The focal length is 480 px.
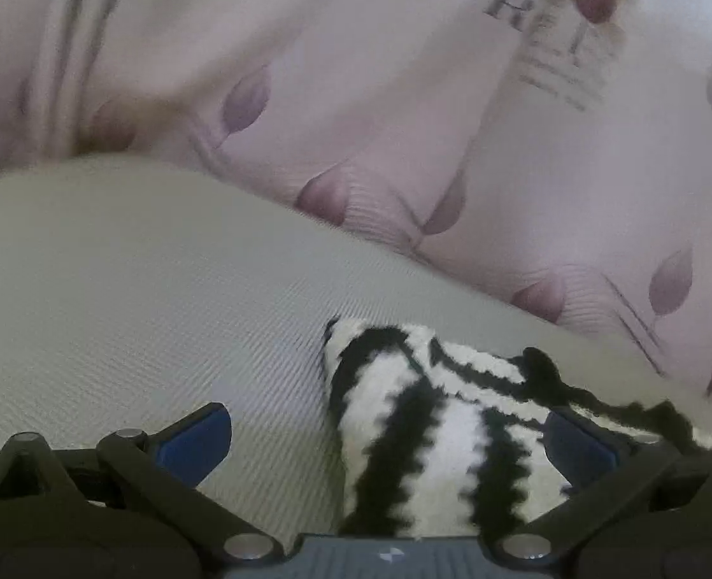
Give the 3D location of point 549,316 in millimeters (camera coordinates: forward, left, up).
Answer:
(486, -211, -29)

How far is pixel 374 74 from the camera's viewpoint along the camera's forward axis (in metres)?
0.46

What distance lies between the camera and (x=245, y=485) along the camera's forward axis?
171 mm

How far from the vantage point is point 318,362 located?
0.894 ft

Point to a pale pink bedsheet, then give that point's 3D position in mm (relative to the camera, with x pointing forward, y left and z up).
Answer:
[396,81], at (451, -39, 213)

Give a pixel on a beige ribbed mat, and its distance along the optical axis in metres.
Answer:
[97, 304], 0.242 metres

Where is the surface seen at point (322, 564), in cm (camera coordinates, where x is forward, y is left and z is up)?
(5.7, 0.5, -3.7)

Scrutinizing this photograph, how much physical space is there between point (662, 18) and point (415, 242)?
1.173 feet

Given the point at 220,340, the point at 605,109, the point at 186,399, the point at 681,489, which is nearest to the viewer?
the point at 681,489

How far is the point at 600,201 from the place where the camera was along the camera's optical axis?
43.1 centimetres

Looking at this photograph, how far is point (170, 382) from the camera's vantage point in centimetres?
20.9

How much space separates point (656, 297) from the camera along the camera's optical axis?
455 millimetres

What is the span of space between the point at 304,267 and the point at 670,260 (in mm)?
390

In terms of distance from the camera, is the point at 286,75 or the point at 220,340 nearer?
the point at 220,340

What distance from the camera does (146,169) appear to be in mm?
472

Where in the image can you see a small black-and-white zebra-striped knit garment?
(447, 431)

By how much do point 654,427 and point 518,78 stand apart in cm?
33.3

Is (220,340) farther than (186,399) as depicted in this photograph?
Yes

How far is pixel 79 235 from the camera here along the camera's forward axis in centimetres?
30.3

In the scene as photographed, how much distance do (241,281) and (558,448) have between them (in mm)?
257
